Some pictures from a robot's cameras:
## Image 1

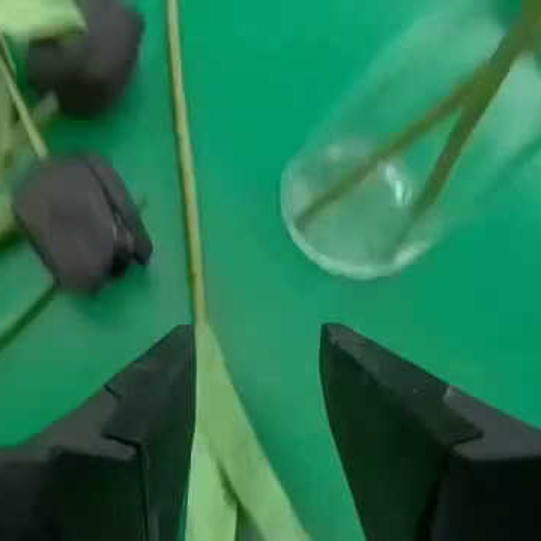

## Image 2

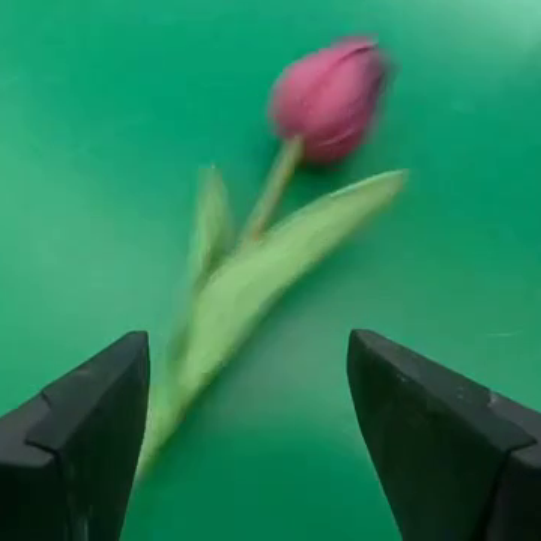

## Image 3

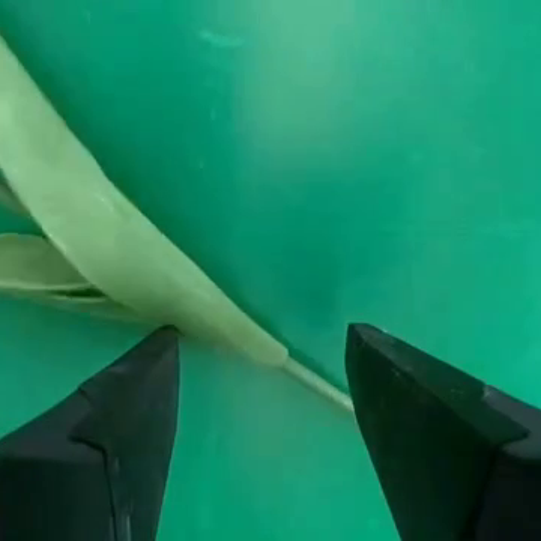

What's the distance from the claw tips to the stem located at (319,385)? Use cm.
3.2
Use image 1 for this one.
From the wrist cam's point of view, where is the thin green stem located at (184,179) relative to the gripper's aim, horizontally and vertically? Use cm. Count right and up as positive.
[-2.0, 2.2]
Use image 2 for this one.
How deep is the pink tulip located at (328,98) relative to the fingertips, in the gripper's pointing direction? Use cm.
8.1
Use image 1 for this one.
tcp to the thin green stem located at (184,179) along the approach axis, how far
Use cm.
9.3
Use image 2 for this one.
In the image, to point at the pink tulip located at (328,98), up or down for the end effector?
up
